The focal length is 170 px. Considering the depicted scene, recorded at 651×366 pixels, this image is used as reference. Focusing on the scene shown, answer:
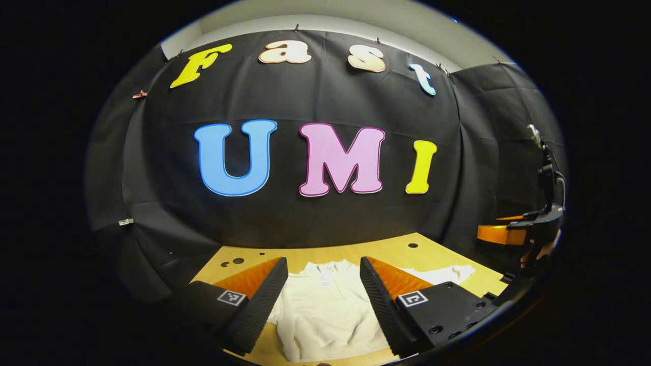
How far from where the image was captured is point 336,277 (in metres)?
0.486

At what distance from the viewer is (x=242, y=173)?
1.841 feet

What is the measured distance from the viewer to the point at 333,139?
0.603 meters

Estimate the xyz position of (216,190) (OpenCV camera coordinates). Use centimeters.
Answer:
(-43.5, 1.9, 55.3)

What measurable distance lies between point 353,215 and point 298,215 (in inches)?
9.58

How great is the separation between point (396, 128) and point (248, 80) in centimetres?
68.5

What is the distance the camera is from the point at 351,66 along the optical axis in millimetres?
537

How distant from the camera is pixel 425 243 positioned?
66.1cm

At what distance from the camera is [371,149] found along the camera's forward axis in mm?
634

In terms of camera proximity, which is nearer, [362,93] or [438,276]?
[438,276]

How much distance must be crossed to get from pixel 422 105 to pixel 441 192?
1.853 feet

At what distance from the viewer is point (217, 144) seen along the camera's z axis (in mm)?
506

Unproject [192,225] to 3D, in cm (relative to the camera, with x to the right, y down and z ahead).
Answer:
(-64.1, 21.6, 57.6)

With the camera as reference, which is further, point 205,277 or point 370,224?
point 370,224

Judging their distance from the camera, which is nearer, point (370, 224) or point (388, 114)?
point (388, 114)

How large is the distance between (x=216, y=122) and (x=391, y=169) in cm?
76.8

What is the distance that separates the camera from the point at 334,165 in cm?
62.7
